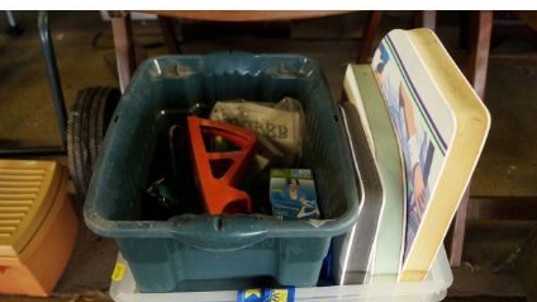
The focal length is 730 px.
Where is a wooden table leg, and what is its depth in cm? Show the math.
Position in the image: (480, 88)
Edge pixels: (455, 265), (485, 12)
Apparent size = √((485 − 455)² + (265 − 12)²) = 255 px
Physical size ≈ 47.0 cm
Depth = focal length × physical size / apparent size = 730 × 47.0 / 255 = 134.5 cm
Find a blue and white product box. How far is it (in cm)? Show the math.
Position in the image: (293, 194)
Edge pixels: (279, 169), (307, 218)
Apparent size = √((307 − 279)² + (218 − 169)²) = 56 px
Physical size ≈ 8.9 cm
Depth = focal length × physical size / apparent size = 730 × 8.9 / 56 = 116.0 cm
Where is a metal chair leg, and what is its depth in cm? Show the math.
Position in the image: (52, 72)
Edge pixels: (41, 12), (65, 147)
Apparent size = √((65 − 41)² + (147 − 12)²) = 137 px
Physical size ≈ 28.6 cm
Depth = focal length × physical size / apparent size = 730 × 28.6 / 137 = 152.4 cm
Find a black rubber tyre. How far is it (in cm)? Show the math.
Position in the image: (88, 132)
Edge pixels: (77, 201), (100, 86)
Apparent size = √((100 − 77)² + (201 − 86)²) = 117 px
Physical size ≈ 22.7 cm
Depth = focal length × physical size / apparent size = 730 × 22.7 / 117 = 141.6 cm
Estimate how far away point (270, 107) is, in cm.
129.9
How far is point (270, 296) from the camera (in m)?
1.095
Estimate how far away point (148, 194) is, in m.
1.198
